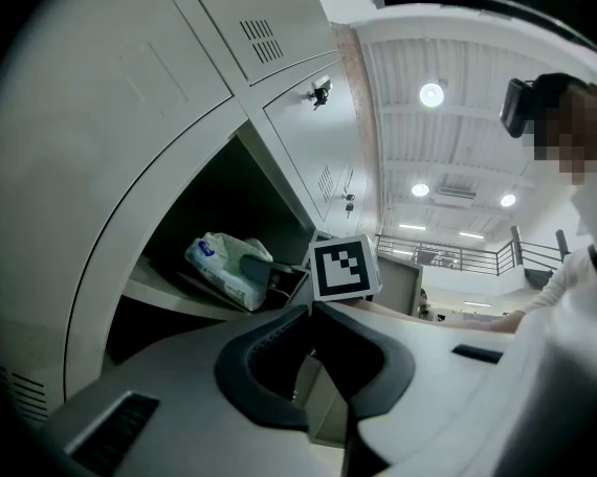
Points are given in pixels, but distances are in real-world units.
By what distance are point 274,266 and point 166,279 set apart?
0.560 feet

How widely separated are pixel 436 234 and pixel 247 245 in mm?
6319

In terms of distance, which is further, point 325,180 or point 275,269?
point 325,180

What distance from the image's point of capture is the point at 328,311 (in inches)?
3.49

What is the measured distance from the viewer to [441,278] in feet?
11.68

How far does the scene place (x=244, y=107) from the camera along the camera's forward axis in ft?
0.47

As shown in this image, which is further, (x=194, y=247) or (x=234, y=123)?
(x=194, y=247)

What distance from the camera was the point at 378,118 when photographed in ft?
8.98

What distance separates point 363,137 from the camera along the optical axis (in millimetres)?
2126

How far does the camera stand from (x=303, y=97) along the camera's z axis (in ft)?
0.71

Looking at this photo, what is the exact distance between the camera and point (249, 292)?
0.721 feet

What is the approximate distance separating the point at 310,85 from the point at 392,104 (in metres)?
3.88

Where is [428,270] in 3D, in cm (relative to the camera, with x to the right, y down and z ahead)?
(382.2, 100.3, 378.9)

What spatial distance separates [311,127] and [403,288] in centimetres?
38.2

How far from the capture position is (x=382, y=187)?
449.3 centimetres

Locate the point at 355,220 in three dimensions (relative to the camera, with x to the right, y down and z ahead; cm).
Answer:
(24.6, -7.8, 65.1)

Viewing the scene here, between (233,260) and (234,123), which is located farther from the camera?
(233,260)
